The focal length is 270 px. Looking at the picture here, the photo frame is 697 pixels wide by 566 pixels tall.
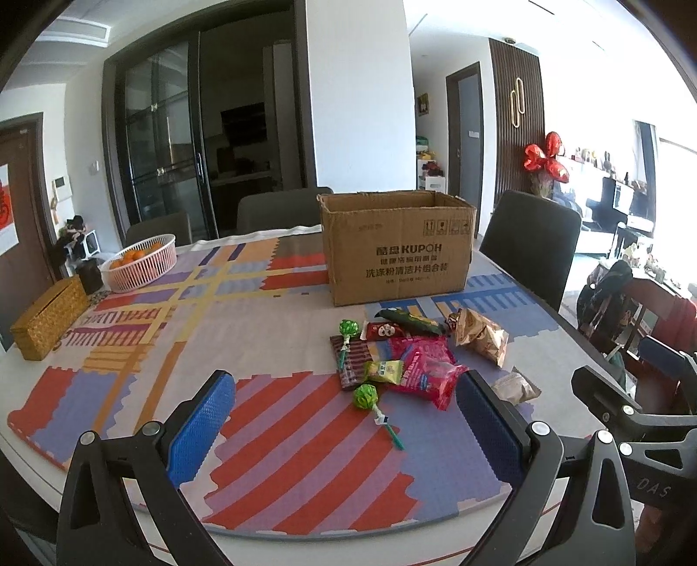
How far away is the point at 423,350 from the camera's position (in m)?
0.300

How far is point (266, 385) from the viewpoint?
28.8 cm

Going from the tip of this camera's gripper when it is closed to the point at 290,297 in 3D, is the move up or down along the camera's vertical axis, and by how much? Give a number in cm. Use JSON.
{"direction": "up", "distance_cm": 3.3}

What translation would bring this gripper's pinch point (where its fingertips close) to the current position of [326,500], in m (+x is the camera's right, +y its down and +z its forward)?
(-0.015, 0.132, 0.042)

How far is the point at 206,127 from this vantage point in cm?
282.3

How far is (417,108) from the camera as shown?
363.8 cm

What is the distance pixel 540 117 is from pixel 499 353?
9.971 feet

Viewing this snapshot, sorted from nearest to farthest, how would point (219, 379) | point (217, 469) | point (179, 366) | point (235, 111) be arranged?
point (219, 379)
point (217, 469)
point (179, 366)
point (235, 111)

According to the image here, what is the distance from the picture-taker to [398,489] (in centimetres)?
17.7

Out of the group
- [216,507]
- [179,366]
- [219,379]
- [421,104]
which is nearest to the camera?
[219,379]

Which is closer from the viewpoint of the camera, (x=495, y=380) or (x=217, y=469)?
(x=217, y=469)

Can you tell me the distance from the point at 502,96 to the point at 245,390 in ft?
9.675

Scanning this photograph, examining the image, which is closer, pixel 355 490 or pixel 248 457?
pixel 355 490

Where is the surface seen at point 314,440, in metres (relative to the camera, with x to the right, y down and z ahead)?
(-0.029, 0.136, 0.226)

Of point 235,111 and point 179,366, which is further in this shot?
point 235,111

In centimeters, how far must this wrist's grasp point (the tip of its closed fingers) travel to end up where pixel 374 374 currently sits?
14.9

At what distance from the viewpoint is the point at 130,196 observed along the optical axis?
1419 mm

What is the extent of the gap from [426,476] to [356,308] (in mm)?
273

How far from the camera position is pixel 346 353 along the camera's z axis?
0.318 metres

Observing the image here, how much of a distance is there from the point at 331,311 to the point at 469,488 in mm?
311

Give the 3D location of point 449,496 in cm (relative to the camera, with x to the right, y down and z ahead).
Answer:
(8.6, 16.5, 16.2)

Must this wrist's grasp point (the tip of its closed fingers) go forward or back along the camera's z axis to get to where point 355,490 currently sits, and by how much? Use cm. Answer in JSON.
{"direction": "forward", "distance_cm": 4.9}

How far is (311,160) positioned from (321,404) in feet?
4.735

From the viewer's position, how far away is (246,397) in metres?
0.273

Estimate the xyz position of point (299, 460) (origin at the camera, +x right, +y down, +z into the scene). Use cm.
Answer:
(-4.2, 14.9, 20.7)

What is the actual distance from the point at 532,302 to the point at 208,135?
13.392ft

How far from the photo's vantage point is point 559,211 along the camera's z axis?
2.004 ft
